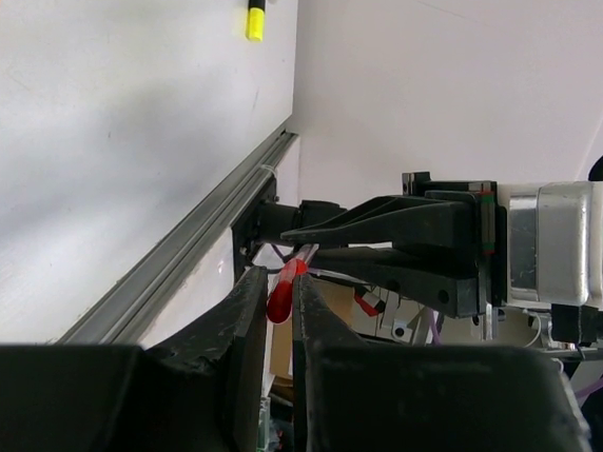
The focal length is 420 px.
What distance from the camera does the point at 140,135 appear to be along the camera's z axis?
0.313 meters

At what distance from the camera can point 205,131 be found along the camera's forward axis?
0.425m

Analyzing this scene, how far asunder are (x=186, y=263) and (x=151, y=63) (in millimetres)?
211

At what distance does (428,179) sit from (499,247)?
86mm

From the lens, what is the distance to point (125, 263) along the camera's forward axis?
1.056ft

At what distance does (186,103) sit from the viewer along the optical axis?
1.237 ft

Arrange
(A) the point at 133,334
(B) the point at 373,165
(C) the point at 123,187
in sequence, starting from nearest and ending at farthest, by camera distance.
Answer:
(C) the point at 123,187 → (A) the point at 133,334 → (B) the point at 373,165

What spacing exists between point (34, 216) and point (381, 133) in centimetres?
69.8

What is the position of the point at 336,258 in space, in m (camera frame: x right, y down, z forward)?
(0.021, 0.020, 0.249)

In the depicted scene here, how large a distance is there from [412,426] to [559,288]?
0.190 m

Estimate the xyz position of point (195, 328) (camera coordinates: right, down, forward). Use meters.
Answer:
(-0.023, 0.023, 0.090)

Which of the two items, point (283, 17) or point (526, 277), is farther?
point (283, 17)

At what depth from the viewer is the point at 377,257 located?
0.241 m

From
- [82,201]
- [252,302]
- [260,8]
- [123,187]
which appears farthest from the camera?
[260,8]

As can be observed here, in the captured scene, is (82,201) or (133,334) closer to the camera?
(82,201)

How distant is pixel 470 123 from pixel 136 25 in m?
0.655

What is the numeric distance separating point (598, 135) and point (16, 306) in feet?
2.874

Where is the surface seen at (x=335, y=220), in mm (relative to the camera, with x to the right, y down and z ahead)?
(23, -3, 279)

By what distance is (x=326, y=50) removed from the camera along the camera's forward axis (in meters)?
0.779

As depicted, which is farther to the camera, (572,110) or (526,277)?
(572,110)

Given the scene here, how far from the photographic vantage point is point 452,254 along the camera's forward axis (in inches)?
8.42

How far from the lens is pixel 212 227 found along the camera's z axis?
510 millimetres

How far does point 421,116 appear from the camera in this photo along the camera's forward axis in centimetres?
79.3
